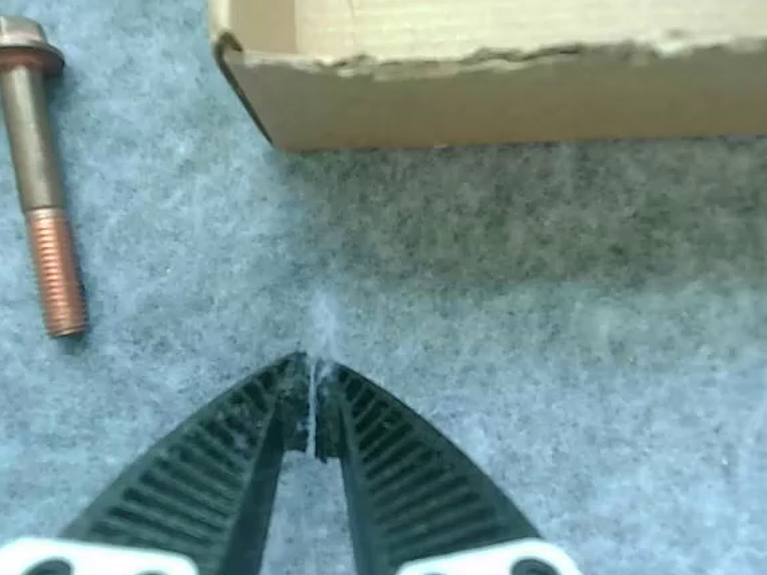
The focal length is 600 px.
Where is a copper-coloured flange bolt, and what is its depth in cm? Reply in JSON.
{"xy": [12, 55], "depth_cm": 13.8}
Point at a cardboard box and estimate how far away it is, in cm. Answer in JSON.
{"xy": [353, 39], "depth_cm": 14.6}
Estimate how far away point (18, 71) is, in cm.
14.0
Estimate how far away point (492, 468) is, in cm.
13.1
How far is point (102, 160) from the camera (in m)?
0.147
